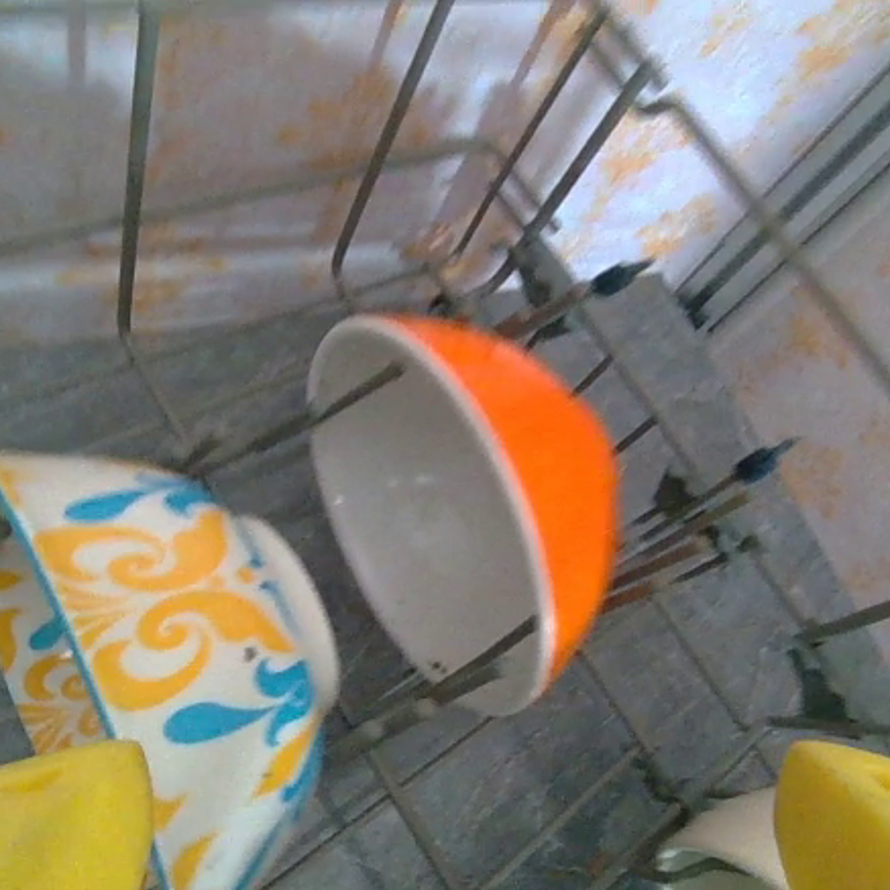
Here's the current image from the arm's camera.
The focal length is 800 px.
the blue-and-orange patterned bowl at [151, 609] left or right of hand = left
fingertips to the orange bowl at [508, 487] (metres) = 0.088
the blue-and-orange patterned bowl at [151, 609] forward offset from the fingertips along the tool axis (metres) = 0.042
